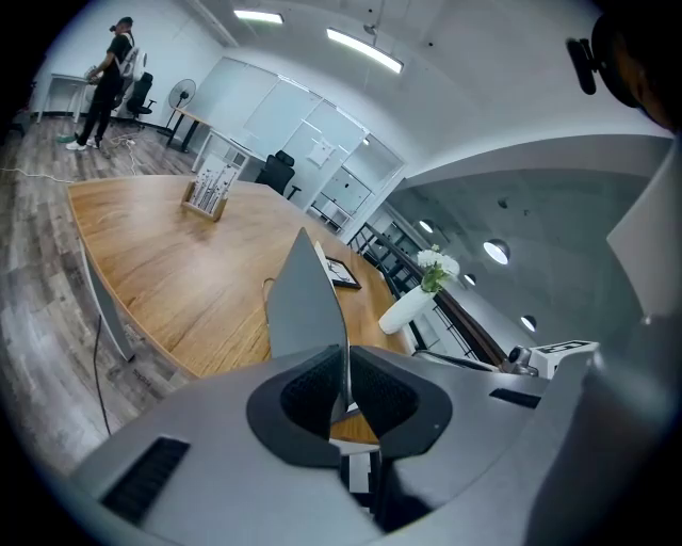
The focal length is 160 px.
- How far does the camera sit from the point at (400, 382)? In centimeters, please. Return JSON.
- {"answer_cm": 6.4}
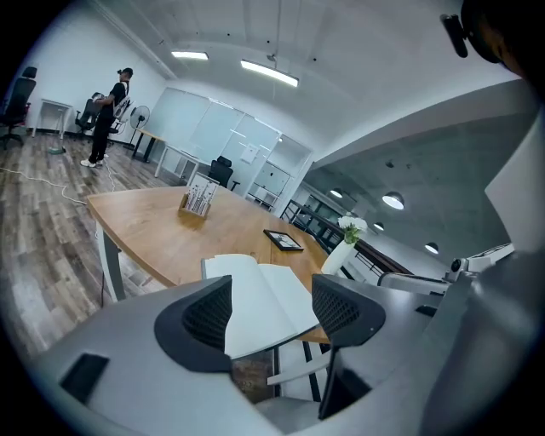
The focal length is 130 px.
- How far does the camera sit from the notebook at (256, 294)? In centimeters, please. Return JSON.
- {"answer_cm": 23.5}
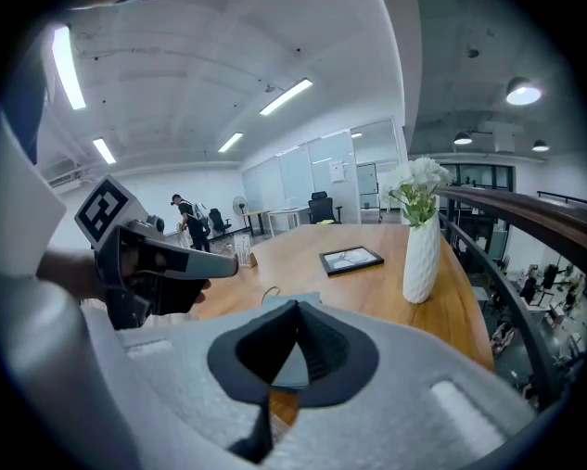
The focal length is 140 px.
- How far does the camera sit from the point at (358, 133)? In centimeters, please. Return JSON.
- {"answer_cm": 288.9}
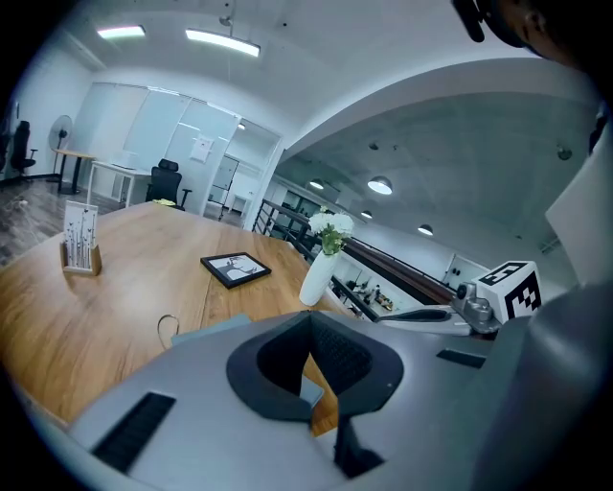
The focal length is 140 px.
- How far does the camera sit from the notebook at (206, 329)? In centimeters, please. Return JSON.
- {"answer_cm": 22.2}
